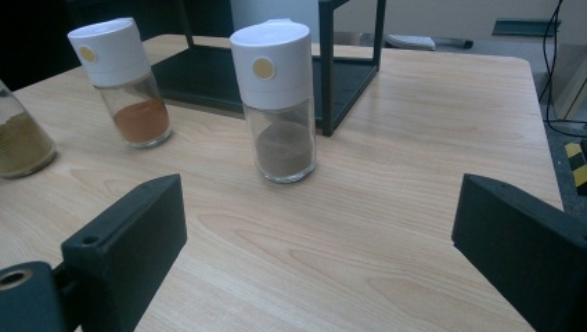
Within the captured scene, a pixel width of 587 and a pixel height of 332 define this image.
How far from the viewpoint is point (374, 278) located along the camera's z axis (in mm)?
226

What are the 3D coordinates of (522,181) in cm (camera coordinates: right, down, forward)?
(23.0, 1.6, 30.0)

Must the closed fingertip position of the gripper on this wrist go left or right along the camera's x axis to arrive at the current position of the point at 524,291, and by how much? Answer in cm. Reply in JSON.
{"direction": "right", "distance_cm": 4.4}

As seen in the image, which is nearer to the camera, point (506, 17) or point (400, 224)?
point (400, 224)

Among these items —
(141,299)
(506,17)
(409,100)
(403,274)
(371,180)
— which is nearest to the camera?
(141,299)

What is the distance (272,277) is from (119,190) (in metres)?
0.202

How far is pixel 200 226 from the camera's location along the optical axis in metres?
0.274

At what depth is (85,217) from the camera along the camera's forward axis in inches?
11.52

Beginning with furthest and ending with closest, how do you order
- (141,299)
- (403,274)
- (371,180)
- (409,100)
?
(409,100) > (371,180) > (403,274) > (141,299)

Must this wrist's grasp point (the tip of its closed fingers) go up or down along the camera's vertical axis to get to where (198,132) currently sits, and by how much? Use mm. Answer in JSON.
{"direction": "up", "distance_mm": 52}

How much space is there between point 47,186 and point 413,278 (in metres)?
0.398

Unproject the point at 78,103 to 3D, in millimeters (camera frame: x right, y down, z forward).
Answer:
(-378, -111, 526)

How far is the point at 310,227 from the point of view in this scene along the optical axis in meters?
0.268

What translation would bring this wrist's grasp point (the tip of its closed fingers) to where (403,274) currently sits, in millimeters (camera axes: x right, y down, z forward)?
(75, 76, 115)

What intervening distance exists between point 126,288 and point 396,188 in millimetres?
273

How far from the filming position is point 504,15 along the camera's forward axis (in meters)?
1.397

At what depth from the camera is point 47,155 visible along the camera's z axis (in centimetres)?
38.2

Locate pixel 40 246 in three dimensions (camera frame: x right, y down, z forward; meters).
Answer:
(-0.225, 0.072, 0.267)

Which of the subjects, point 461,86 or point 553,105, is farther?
point 553,105

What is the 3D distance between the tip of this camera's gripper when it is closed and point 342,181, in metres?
0.206

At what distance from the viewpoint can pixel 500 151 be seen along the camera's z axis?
339 millimetres

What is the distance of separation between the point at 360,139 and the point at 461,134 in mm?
123

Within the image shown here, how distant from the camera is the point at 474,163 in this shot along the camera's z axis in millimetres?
325

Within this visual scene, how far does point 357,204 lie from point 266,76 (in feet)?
0.471

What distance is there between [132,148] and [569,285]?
16.70 inches

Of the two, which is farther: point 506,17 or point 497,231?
point 506,17

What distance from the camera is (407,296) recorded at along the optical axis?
214 millimetres
